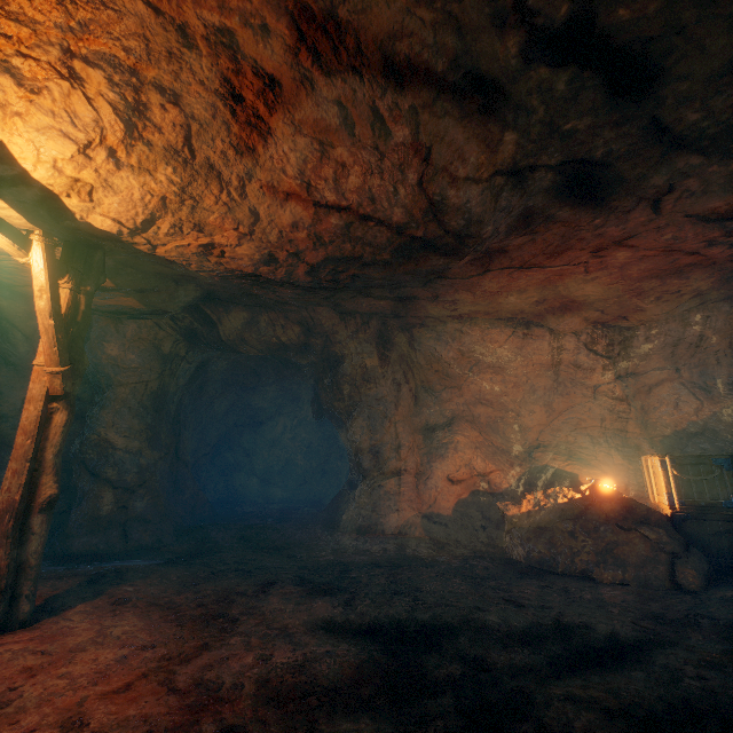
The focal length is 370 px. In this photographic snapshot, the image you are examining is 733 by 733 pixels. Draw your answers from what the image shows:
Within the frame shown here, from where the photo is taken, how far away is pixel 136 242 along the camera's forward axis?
16.6 feet

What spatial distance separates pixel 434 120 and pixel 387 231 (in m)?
1.38

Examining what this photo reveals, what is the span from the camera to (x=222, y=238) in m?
5.10

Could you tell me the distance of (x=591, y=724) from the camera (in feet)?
8.05

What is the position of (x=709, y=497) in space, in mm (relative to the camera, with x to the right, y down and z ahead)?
(5787, 2213, 6184)

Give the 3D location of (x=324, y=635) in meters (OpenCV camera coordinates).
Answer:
(-0.44, 2.83, 3.86)

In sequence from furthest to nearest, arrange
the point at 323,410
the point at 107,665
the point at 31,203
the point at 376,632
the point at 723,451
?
the point at 323,410, the point at 723,451, the point at 31,203, the point at 376,632, the point at 107,665

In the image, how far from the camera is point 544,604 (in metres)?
4.56

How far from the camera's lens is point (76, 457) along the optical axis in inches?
320

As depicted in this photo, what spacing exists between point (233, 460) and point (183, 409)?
593cm

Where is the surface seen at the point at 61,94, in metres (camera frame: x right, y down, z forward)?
(-2.84, -2.53, 3.41)

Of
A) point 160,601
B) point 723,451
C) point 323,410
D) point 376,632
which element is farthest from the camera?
point 323,410

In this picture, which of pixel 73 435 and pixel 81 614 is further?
pixel 73 435

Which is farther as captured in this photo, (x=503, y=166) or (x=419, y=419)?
(x=419, y=419)

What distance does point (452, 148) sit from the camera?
3.78 metres

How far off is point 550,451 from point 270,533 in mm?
7469

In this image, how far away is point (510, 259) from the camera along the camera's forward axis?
5.98 m

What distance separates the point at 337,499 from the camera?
11547 millimetres

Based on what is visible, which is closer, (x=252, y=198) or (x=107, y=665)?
(x=107, y=665)

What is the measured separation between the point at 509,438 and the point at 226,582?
27.3ft

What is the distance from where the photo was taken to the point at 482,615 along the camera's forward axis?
13.4 feet

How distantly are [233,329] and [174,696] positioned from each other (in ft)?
23.4

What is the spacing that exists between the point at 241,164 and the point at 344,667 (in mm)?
5294
